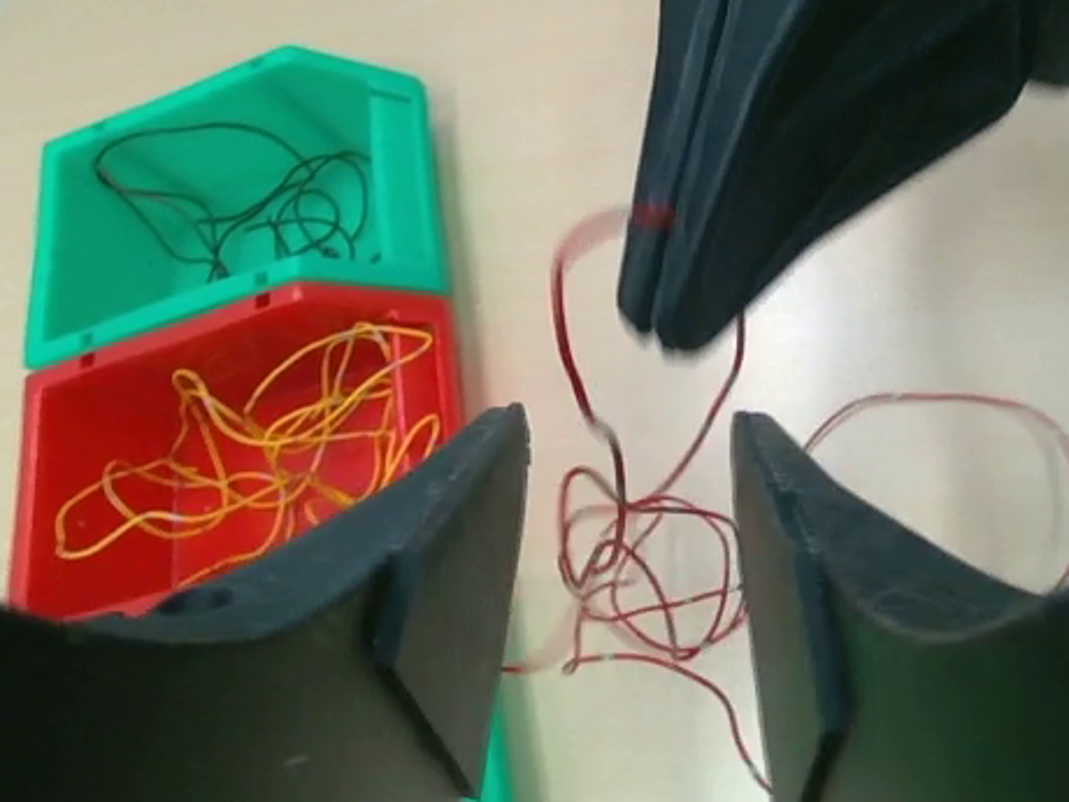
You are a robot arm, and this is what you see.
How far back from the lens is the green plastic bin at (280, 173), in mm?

The green plastic bin at (280, 173) sits about 472 mm away.

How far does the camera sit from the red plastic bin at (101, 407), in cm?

I'd say 40.1 cm.

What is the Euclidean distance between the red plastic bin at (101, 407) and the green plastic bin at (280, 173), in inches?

Roughly 5.7 in.

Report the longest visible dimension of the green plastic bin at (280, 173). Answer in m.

0.185 m, roughly.

